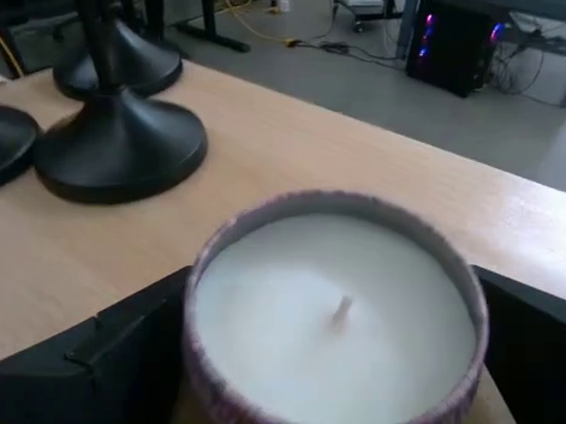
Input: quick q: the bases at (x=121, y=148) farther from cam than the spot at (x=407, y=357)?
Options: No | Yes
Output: Yes
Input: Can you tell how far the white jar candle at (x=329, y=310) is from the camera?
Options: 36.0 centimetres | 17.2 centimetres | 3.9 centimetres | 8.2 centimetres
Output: 8.2 centimetres
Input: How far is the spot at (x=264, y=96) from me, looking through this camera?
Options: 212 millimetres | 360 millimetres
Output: 212 millimetres
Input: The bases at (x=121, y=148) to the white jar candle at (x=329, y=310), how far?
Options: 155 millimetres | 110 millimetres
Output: 110 millimetres
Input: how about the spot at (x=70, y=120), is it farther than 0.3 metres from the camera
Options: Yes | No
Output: No
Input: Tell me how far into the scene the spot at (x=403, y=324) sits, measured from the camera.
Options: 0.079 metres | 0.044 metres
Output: 0.079 metres
